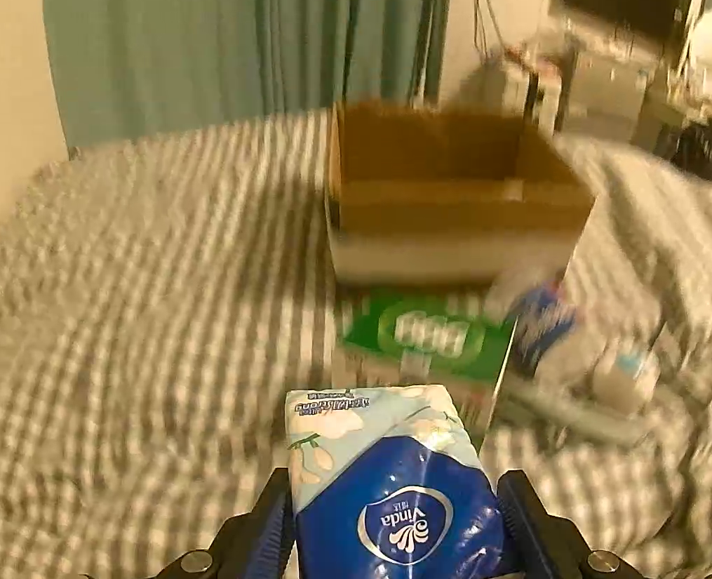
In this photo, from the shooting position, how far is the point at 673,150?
1141mm

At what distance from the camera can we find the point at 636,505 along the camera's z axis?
201mm

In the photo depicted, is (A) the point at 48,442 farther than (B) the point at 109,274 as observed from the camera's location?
No

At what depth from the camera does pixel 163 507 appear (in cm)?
22.6

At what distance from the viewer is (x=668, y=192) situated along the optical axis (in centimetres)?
51.6

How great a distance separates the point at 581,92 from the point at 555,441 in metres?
1.91

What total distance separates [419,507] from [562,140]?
69.1 centimetres

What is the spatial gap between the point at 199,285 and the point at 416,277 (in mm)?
192

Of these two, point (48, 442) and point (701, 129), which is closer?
point (48, 442)

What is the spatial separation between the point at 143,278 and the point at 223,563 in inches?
14.32

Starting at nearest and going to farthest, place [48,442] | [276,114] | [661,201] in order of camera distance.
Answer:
1. [48,442]
2. [661,201]
3. [276,114]

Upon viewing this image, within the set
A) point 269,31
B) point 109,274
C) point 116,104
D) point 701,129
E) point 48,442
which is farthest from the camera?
point 269,31

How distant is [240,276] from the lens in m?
0.38

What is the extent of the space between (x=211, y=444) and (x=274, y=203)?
281mm

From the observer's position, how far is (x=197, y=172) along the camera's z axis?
0.55 metres

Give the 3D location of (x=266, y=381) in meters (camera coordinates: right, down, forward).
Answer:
(-0.065, 0.064, 0.302)

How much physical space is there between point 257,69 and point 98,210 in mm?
1824

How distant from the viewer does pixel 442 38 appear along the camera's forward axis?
1906 millimetres

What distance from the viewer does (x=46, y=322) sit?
0.34 metres

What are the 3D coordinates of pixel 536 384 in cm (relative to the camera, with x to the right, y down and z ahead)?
(13.1, 6.6, 28.9)

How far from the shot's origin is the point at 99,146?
2.114ft

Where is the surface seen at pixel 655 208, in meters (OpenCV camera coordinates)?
(0.398, -0.131, 0.480)

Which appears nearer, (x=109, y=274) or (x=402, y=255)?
(x=402, y=255)
